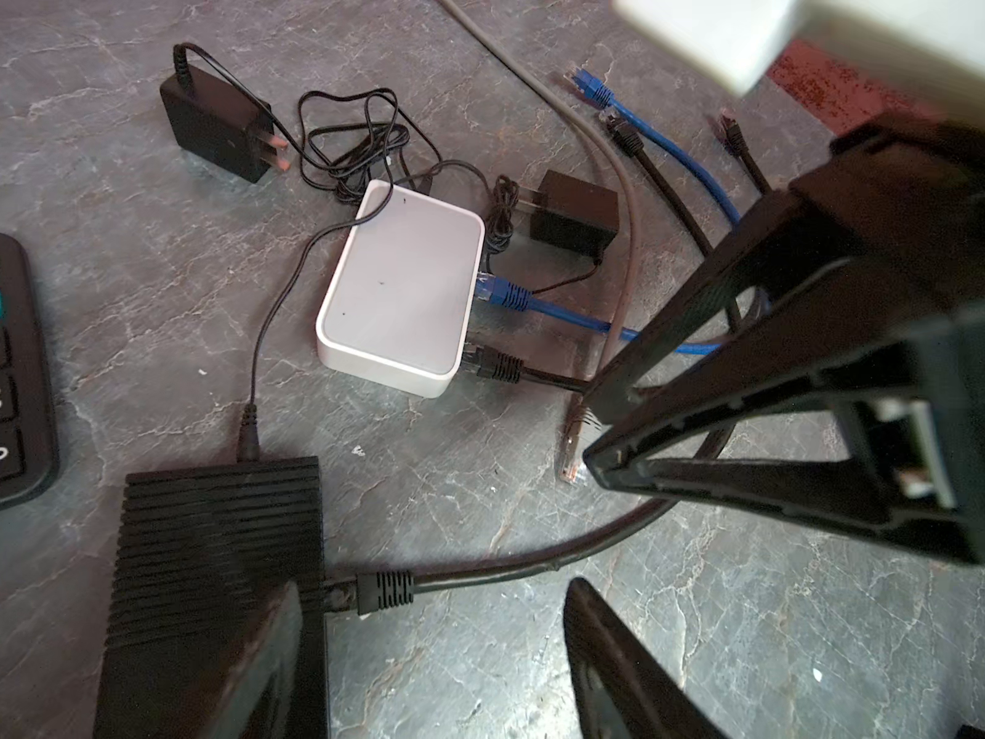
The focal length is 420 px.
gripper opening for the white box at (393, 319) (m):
0.069
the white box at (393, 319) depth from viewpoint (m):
0.201
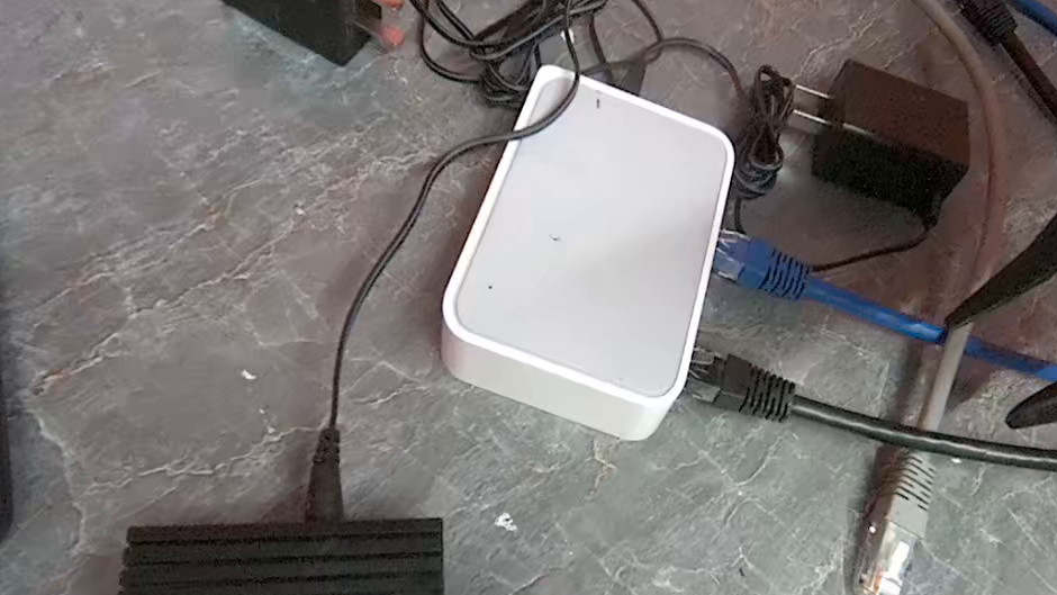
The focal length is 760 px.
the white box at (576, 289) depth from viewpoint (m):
0.216
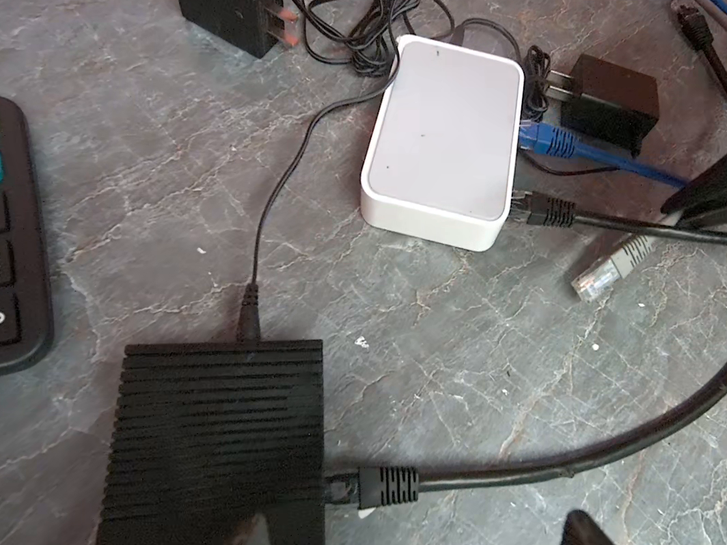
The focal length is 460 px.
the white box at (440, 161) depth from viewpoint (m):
0.220
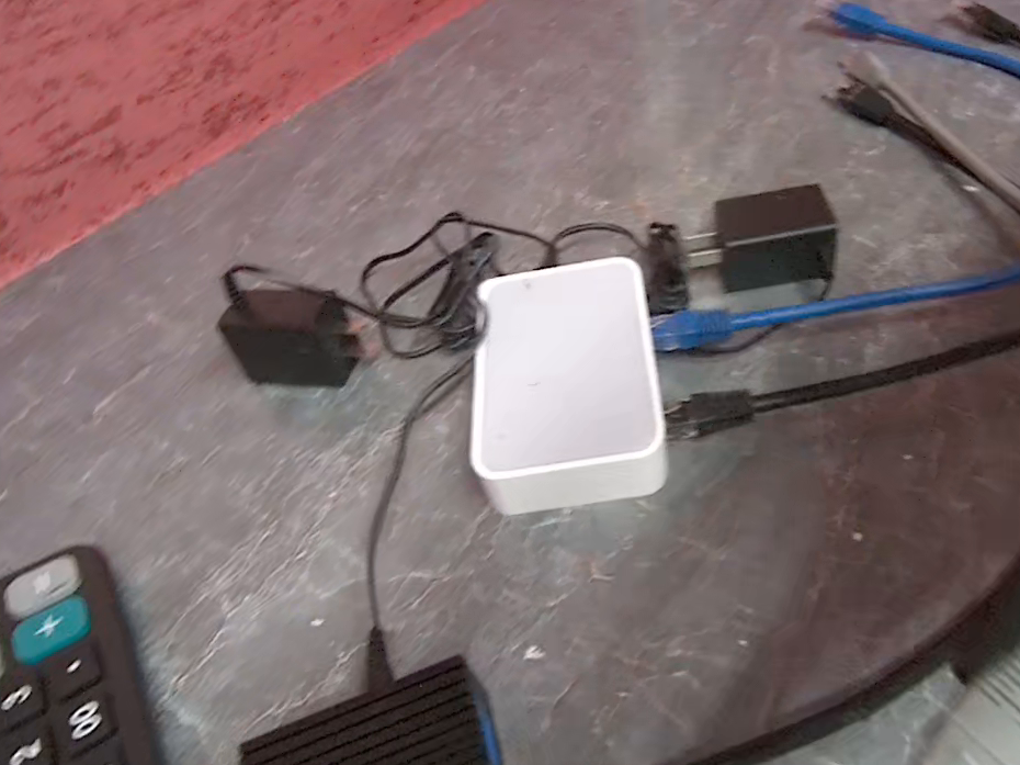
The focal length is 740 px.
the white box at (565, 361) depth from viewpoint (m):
0.288
